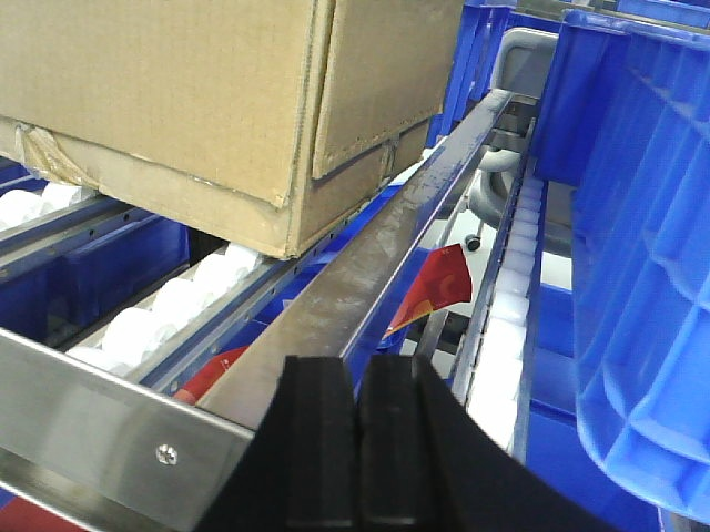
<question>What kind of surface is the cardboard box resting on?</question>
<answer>It is resting on a metal-framed rack with rows of white rollers.</answer>
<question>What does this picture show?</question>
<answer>It shows a cardboard box and a blue plastic container on a metal rack with white rollers, with dark gripper fingers at the bottom edge.</answer>
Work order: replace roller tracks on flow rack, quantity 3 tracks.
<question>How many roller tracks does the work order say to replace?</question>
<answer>The work order says to replace 3 tracks.</answer>
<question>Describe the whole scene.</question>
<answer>A brown cardboard box rests on white rollers on the left, and a ribbed blue plastic container stands on the right, with a metal rail between them. Something red and more blue plastic can be seen through the gaps below. Dark gripper fingers reach in from the bottom of the view.</answer>
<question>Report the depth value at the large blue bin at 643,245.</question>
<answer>25.3 cm</answer>
